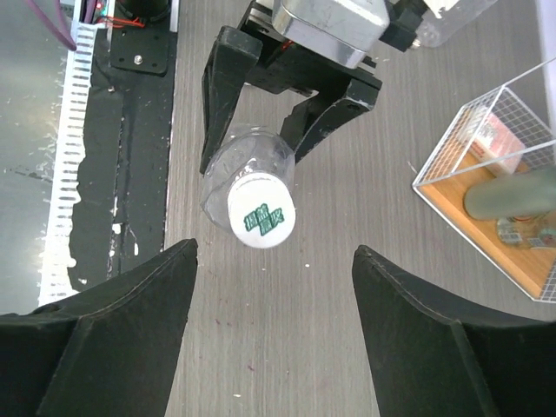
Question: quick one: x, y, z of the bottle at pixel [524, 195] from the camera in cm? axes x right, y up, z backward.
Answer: 33.1, 1.8, -45.4

